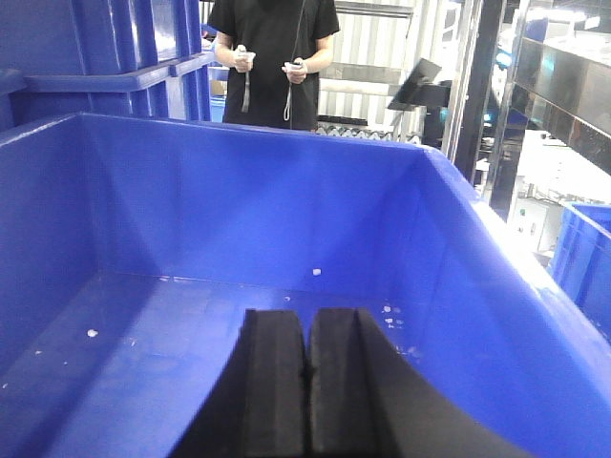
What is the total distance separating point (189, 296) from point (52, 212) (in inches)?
5.73

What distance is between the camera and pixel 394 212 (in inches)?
17.94

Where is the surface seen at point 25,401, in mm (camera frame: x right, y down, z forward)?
(-196, 133, 337)

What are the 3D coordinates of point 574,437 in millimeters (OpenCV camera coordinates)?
(97, 80, 170)

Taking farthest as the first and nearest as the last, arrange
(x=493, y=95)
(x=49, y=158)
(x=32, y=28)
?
(x=493, y=95), (x=32, y=28), (x=49, y=158)

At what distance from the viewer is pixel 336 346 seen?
3.69 inches

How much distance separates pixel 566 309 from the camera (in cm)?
19.8

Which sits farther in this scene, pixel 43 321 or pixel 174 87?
pixel 174 87

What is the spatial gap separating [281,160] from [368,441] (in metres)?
0.387

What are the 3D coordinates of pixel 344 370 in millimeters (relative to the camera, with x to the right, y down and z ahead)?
(8, 29, 87)

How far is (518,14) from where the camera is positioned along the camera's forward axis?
741mm

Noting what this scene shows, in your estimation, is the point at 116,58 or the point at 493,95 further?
the point at 493,95

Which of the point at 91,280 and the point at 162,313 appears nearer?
the point at 162,313

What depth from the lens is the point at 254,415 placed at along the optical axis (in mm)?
75

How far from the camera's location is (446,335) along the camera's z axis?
1.051ft

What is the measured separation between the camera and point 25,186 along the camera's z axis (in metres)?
0.370

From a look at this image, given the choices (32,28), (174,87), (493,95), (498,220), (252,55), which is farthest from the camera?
(252,55)

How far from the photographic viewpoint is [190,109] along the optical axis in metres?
0.718

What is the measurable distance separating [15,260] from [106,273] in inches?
5.34

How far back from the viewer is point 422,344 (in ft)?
1.234

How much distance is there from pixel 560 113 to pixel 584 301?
1.246 feet

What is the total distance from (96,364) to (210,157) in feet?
0.664

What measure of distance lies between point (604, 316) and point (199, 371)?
71.2 cm
